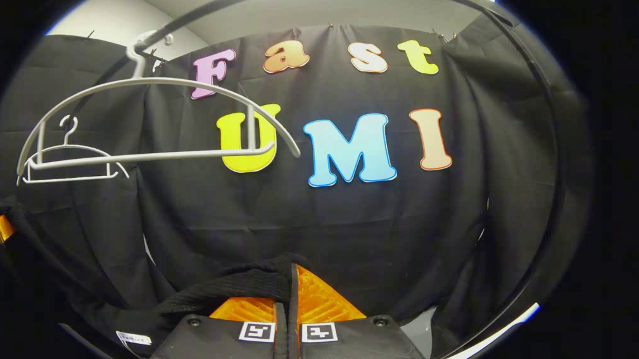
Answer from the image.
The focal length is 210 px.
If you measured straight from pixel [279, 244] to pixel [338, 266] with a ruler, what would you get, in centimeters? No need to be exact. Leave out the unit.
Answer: 25
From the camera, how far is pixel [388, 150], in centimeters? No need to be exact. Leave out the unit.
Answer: 75
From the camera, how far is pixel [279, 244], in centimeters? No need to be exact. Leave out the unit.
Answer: 74
